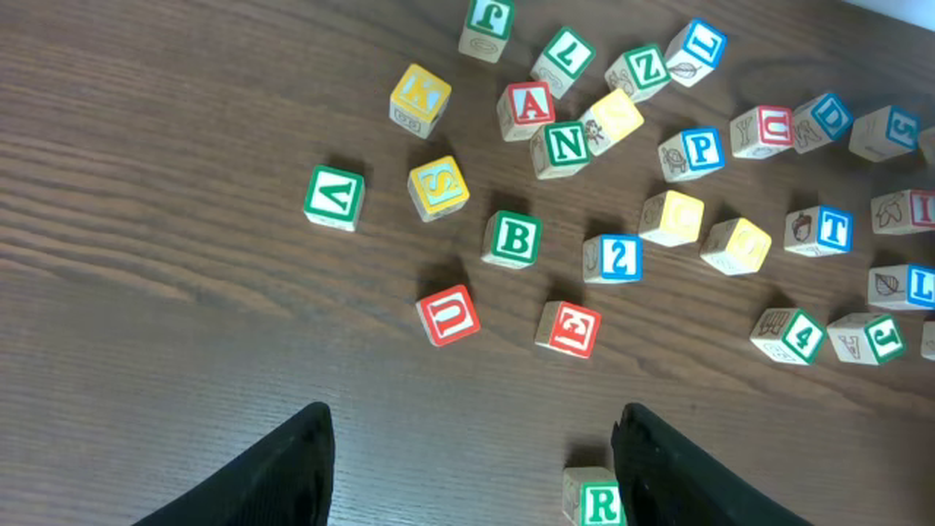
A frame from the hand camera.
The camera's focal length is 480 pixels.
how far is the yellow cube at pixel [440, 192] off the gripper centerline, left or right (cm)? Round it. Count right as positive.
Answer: -2
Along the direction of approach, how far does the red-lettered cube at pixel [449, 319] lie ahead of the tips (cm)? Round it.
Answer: 17
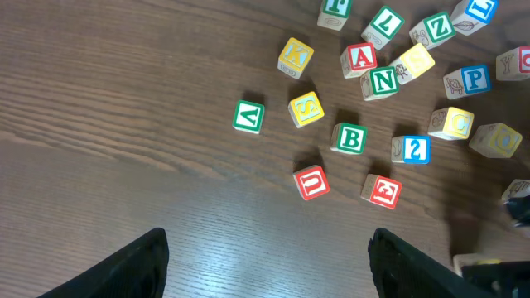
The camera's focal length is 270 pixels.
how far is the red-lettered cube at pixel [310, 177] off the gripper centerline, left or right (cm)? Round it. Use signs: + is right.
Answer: +5
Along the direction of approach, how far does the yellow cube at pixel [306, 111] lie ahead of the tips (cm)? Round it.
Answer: 21
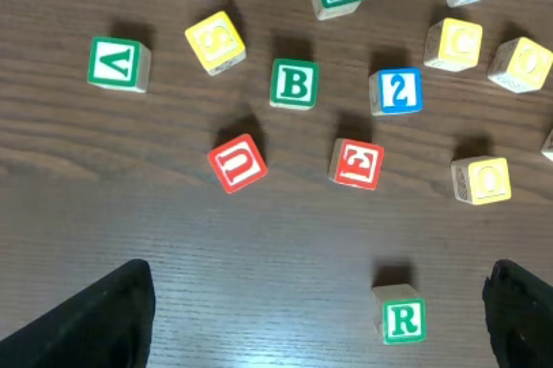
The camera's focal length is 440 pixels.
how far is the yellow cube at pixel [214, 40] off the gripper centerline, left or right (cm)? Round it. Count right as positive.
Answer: -7
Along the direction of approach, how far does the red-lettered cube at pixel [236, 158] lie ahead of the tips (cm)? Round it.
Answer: 18
